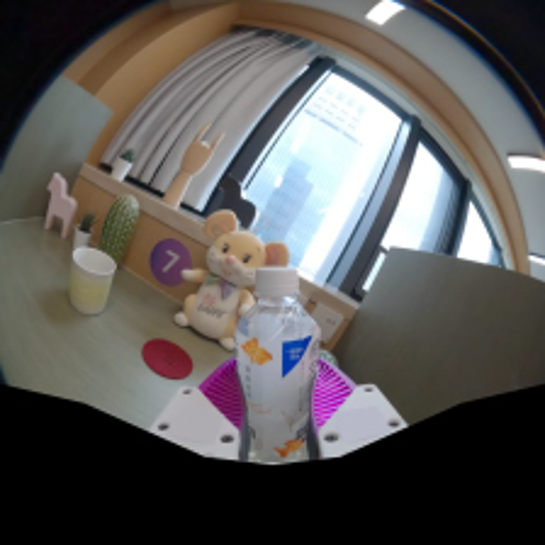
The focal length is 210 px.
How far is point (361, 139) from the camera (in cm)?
109.3
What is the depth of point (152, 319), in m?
0.37
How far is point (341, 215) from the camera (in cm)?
118.9
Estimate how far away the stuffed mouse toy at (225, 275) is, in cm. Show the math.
True size ≈ 22.6 cm
Opposite edges: (193, 328), (251, 235)
Size in pixels = √((251 − 193)² + (328 − 235)²) = 110 px
Depth = focal length × true size / size in pixels = 210 × 22.6 / 110 = 43.1 cm
